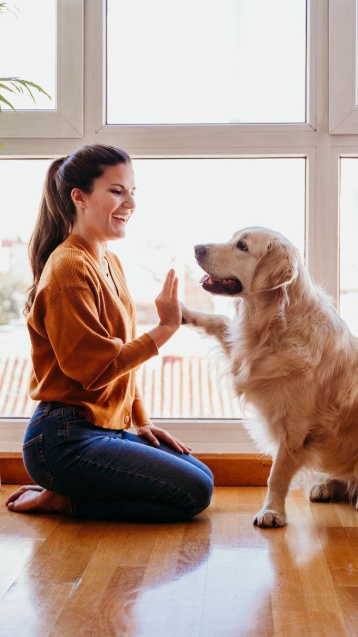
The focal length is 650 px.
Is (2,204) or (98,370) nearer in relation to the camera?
(98,370)

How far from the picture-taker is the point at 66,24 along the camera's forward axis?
8.25 feet

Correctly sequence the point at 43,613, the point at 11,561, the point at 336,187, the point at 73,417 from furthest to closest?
the point at 336,187, the point at 73,417, the point at 11,561, the point at 43,613

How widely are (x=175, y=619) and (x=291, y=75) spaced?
2031mm

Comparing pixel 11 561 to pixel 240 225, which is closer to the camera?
pixel 11 561

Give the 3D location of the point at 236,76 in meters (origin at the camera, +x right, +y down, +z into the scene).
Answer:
(0.23, -0.95, 2.56)

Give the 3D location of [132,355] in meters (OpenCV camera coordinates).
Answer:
(-0.14, 0.11, 2.00)

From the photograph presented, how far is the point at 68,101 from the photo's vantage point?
99.5 inches

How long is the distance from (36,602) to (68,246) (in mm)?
1058

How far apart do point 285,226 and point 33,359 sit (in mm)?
1164

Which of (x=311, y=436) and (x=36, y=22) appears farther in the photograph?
(x=36, y=22)

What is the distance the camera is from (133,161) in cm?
263

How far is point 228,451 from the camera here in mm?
2564

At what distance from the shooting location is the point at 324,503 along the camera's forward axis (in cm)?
235

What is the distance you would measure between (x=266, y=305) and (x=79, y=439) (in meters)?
0.72

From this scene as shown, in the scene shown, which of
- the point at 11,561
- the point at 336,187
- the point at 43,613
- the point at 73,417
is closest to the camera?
the point at 43,613

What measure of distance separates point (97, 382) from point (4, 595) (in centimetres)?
68

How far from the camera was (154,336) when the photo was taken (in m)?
2.05

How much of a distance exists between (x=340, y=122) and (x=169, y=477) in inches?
57.5

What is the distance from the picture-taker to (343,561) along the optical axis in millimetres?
1750

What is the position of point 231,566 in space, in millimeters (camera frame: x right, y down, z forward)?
(136, 649, 1704)

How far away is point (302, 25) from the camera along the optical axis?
8.31ft

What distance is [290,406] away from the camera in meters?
2.08
